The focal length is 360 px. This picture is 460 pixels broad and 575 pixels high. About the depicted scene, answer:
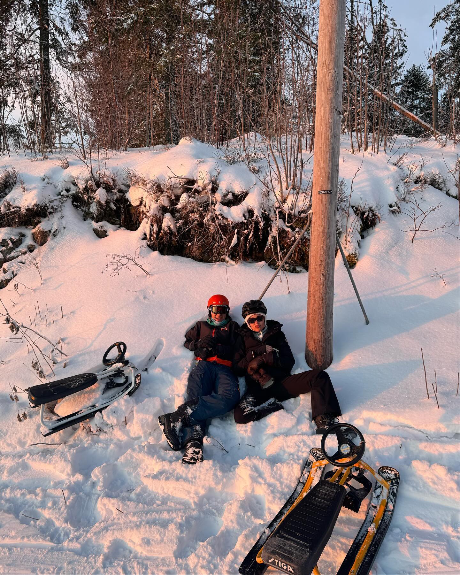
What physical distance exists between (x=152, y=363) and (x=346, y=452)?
2478 millimetres

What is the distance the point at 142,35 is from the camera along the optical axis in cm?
1127

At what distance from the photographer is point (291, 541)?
6.48 ft

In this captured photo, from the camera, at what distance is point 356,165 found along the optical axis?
21.4ft

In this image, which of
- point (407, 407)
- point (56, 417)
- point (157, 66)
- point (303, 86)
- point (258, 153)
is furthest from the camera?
point (157, 66)

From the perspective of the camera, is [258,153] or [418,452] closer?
[418,452]

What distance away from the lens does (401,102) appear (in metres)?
9.36

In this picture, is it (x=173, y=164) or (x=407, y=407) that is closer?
(x=407, y=407)

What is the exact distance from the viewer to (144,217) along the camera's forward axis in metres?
6.29

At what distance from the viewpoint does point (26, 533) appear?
2486 millimetres

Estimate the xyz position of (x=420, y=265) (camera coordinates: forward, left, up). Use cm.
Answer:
(523, -274, 31)

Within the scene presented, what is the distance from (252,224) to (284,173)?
110cm

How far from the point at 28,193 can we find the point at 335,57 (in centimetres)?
576

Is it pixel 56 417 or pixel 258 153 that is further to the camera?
pixel 258 153

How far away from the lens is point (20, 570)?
87.3 inches

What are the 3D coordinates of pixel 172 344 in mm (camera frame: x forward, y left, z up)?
(4457, 697, -693)

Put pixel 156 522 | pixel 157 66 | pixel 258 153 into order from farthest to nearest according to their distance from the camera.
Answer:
pixel 157 66 > pixel 258 153 > pixel 156 522

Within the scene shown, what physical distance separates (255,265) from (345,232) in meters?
1.44

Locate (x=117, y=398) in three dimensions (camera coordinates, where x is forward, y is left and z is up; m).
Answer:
(3.72, 1.15, -1.14)

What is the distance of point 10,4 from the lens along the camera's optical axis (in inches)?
421

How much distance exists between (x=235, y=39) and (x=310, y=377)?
28.0 ft

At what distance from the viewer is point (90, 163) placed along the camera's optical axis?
23.3ft

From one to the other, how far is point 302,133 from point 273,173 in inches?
30.8
